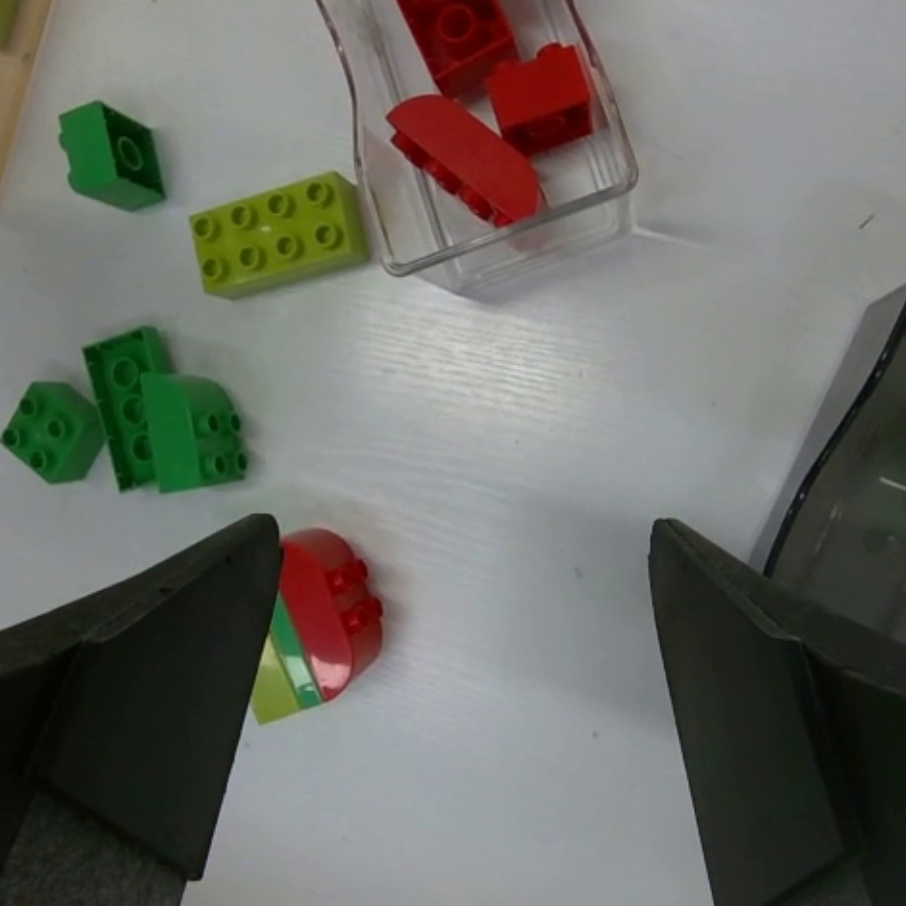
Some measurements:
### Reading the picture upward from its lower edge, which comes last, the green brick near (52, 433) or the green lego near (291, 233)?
the green lego

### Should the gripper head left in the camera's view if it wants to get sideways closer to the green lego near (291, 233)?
yes

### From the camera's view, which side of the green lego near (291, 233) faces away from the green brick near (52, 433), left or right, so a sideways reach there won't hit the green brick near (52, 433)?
right

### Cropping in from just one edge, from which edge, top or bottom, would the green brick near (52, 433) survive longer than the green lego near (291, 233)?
top

